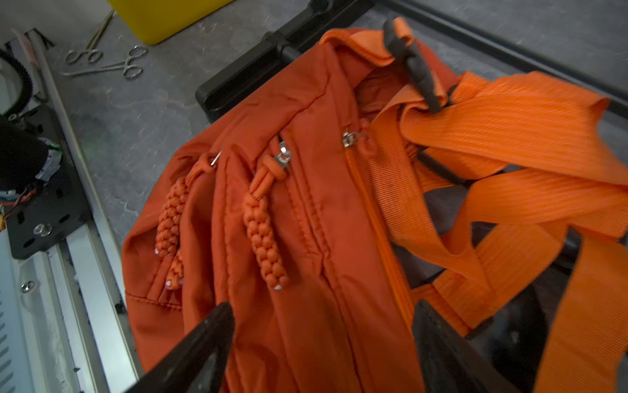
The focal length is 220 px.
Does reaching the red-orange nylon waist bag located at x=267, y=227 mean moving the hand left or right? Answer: left
